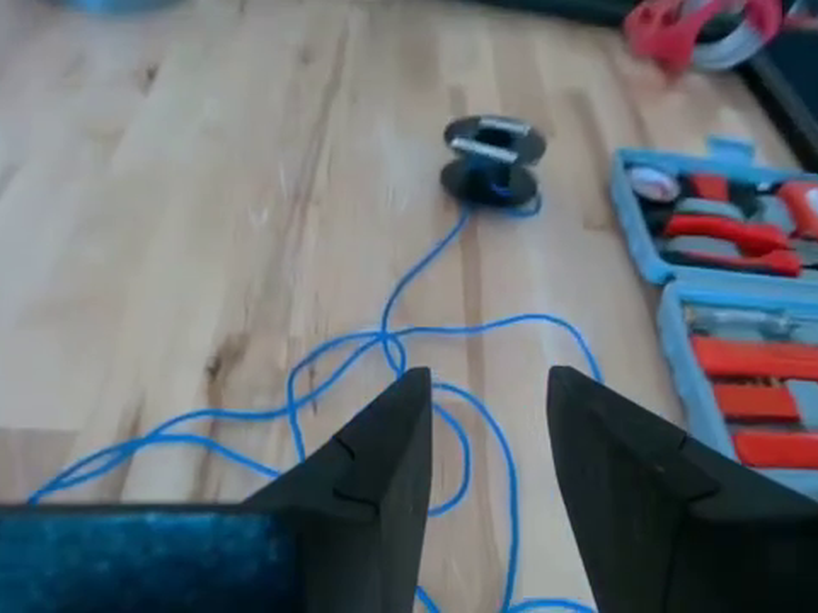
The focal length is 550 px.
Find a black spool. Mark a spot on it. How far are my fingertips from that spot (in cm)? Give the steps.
Where the fingertips would meet: pixel (493, 396), depth: about 10.9 cm
Black spool: pixel (500, 145), depth: about 36.5 cm
Forward = object depth - fingertip depth = 36.5 - 10.9 = 25.6 cm
Right of the fingertips: about 2.9 cm
Down from the fingertips: about -12.4 cm
Straight-line distance = sqrt(forward^2 + right^2 + down^2) = sqrt(25.6^2 + 2.9^2 + (-12.4)^2) = 28.6 cm
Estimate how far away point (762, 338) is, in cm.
32.2
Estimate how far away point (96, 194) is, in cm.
32.4
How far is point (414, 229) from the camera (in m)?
0.352
